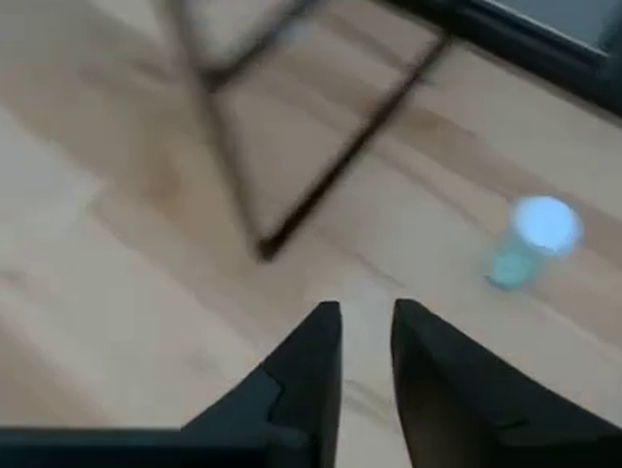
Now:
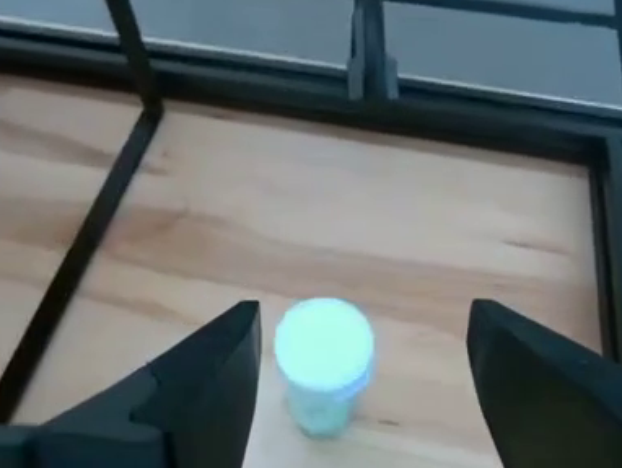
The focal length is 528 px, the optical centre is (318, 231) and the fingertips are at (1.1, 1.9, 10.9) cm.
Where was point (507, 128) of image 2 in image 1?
out of view
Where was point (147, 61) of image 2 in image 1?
[461, 5]
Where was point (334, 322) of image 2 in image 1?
[556, 213]
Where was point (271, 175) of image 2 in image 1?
[514, 114]
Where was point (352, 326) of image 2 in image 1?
[566, 219]
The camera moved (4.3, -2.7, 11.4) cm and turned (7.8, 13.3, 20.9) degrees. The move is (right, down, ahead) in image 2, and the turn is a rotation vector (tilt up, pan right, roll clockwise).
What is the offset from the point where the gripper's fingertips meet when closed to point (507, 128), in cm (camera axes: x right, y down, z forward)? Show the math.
Same point in image 1: out of view, so can't triangulate
Depth ≈ 24.4 cm
Right of the camera = (x - centre x) · depth / focal length = (507 - 318) · 24.4 / 528 = 8.7 cm
Down from the camera = (y - centre y) · depth / focal length = (128 - 231) · 24.4 / 528 = -4.8 cm
Offset = (right, down, depth) - fingertips = (8.7, -4.8, 24.4) - (1.1, 1.9, 10.9) = (7.6, -6.7, 13.5) cm
Between the fingers? no
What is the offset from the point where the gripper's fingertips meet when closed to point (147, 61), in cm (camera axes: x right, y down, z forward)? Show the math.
Same point in image 1: (461, 5)
Lens distortion: small
With the camera's turn undone = (461, 5) rotated by (-7.8, -13.3, -20.9) degrees = (263, 76)
Parallax in x = 263 - 147 = 116 px
Pixels from centre = 263 - 318 = -55 px
Depth = (focal length · move right - pixels from centre · move ahead) / parallax = (528 · 4.3 - (-55) · 11.4) / 116 = (2270.4 - (-627)) / 116 = 2897.4 / 116 = 25.0 cm
Right of the camera = (x - centre x) · depth / focal length = (147 - 318) · 25.0 / 528 = -8.1 cm
Down from the camera = (y - centre y) · depth / focal length = (61 - 231) · 25.0 / 528 = -8.0 cm
Offset = (right, down, depth) - fingertips = (-8.1, -8.0, 25.0) - (1.1, 1.9, 10.9) = (-9.2, -9.9, 14.1) cm
Between the fingers? no
